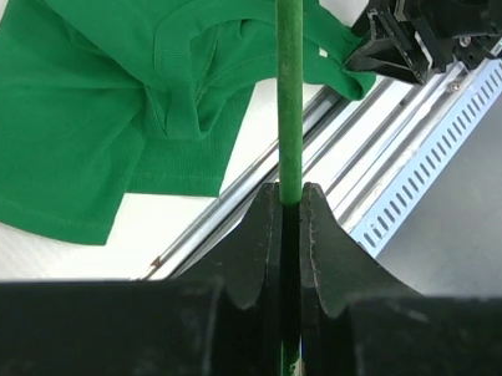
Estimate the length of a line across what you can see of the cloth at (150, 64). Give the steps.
Physical size: about 19.2 cm
Edge pixels: (8, 3), (247, 106)
Apparent size = sqrt((247 - 8)^2 + (106 - 3)^2) = 260 px
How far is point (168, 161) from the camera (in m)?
0.380
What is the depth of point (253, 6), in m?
0.381
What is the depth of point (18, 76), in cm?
33.0
